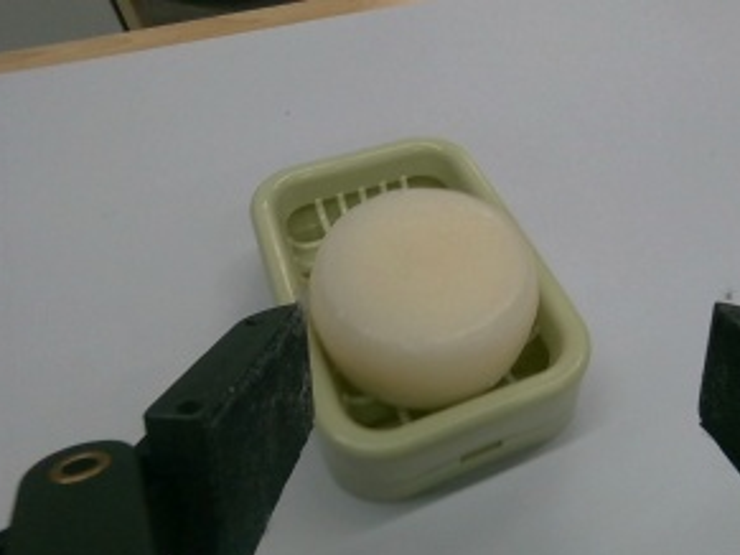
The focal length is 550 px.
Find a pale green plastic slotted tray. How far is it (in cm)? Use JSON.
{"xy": [397, 451], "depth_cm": 14.5}
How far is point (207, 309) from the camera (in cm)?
20.9
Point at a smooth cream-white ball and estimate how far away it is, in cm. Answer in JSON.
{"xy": [423, 283], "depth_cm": 15.4}
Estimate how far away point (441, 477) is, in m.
0.165
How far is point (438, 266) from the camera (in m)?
0.157
